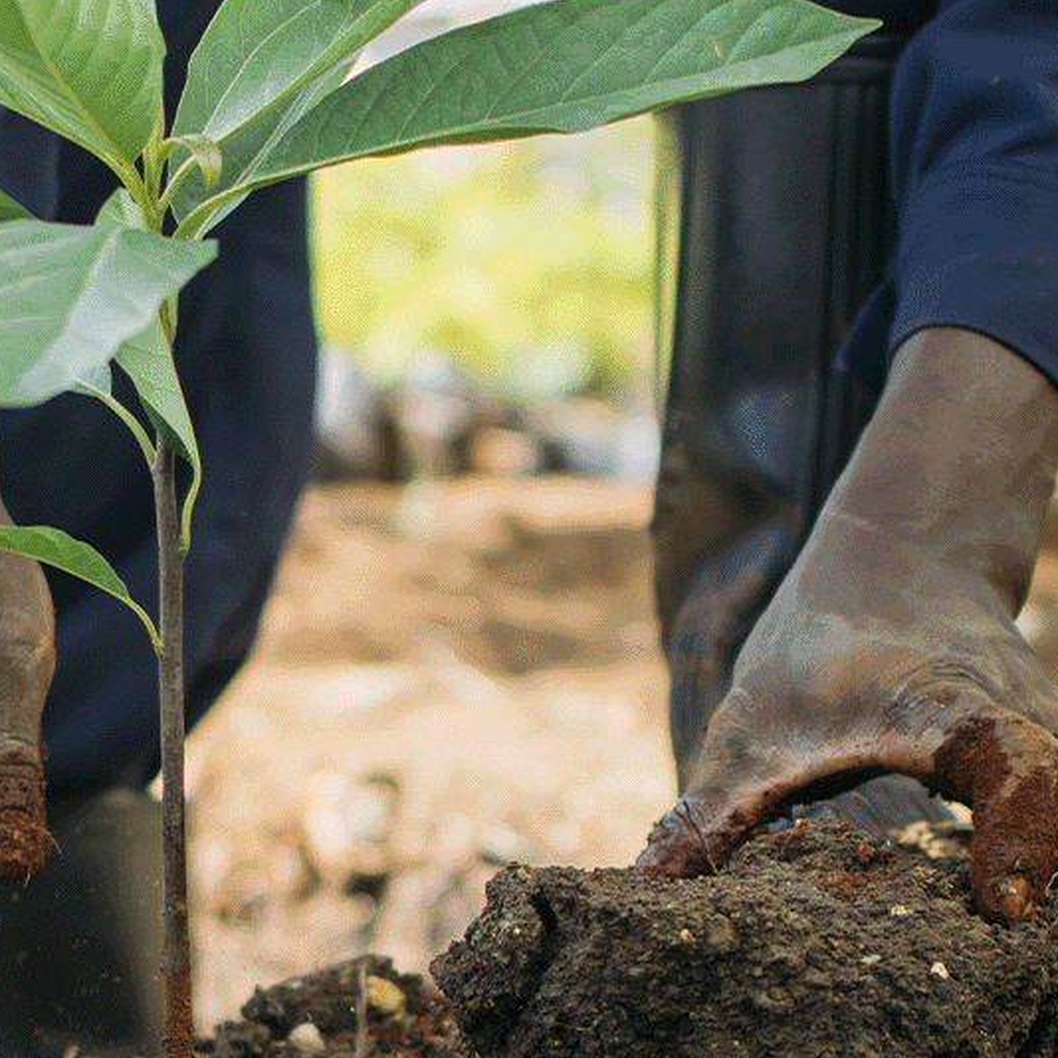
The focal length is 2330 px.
- Tell me the distance from the viewpoint to the clump of soil near 759,1013.
1: 0.633 m
2: 0.170 m
3: 0.408 m
4: 0.264 m
- 1
- In this picture, how far from the camera is the sleeve cuff near 1009,278?
1: 0.767 m
2: 0.514 m
- 1
- The black rubber boot near 767,371 is how far from the camera?
1: 0.997 m
2: 0.472 m
- 1
- Estimate the distance that separates the black rubber boot near 767,371 and the point at 575,32.
1: 0.439 m
2: 1.351 m
3: 0.250 m
4: 0.770 m
- 1
- Now determine: the point at 981,163 or the point at 712,351, which is farther from the camera?
1: the point at 981,163
2: the point at 712,351
- 2
- how far away is the point at 575,32 from the camera in this shot
1: 0.588 m
2: 0.401 m
- 1
